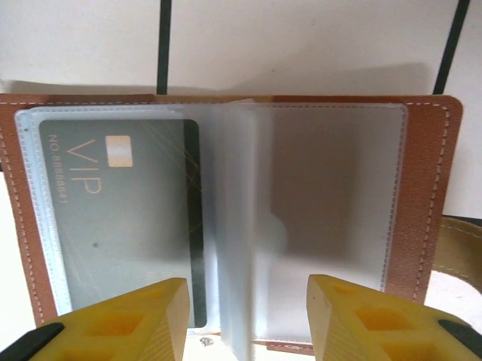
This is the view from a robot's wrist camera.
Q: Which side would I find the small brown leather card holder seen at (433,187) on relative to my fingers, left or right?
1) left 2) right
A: 2
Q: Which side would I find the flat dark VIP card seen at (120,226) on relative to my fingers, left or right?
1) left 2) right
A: 1
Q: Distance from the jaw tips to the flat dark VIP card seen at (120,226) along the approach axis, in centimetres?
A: 2.2cm
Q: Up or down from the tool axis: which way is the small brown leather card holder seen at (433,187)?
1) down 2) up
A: 2
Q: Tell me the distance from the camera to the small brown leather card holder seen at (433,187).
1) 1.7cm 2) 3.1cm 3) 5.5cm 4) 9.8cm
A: 4
